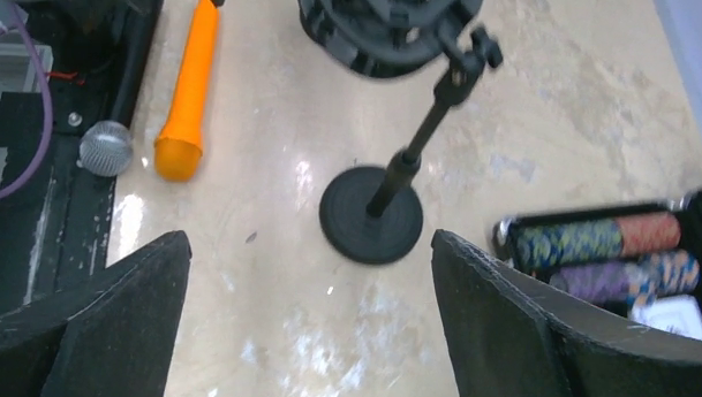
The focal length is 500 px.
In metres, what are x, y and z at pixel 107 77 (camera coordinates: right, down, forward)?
(-0.267, -0.133, 0.524)

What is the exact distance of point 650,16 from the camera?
72.2cm

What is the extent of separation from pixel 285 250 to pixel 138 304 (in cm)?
40.6

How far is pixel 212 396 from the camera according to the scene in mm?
451

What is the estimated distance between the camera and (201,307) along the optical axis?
0.475m

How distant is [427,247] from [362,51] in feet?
1.049

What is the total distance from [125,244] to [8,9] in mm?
319

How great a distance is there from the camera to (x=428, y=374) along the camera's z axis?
0.495 m

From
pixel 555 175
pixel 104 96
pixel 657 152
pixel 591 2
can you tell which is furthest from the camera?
pixel 591 2

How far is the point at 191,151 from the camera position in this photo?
0.488 meters

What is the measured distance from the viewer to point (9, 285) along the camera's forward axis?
0.442 meters

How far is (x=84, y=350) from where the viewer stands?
81 mm

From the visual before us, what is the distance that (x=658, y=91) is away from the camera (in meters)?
0.675

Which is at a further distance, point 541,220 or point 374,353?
point 541,220

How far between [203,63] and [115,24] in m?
0.115

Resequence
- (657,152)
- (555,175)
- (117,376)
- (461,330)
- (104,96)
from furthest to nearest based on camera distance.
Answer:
1. (657,152)
2. (555,175)
3. (104,96)
4. (461,330)
5. (117,376)

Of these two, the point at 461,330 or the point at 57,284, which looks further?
the point at 57,284

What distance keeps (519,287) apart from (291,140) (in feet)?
1.535

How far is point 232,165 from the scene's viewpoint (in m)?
0.531

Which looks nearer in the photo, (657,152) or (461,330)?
(461,330)

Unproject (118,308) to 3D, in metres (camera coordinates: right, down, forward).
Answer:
(-0.045, 0.021, 0.094)

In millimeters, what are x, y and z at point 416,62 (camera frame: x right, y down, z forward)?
(34, -71, 262)
